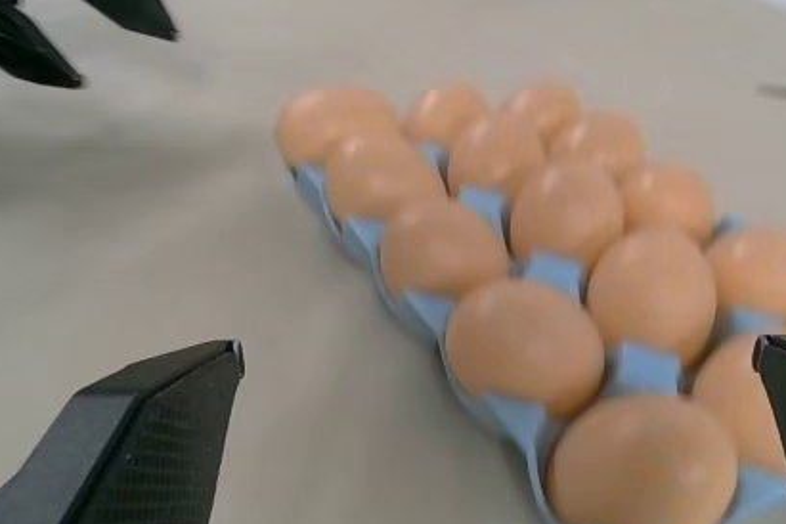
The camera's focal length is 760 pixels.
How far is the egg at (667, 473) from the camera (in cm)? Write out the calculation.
Actual size ≈ 4.4 cm
Opposite edges: (560, 443), (734, 492)
Apparent size = √((734 − 560)² + (492 − 443)²) = 181 px
Distance from the camera = focal length × actual size / apparent size = 760 × 4.4 / 181 = 18.5 cm
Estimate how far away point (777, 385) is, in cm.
10.0
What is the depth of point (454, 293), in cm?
23.4
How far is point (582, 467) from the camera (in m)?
0.18
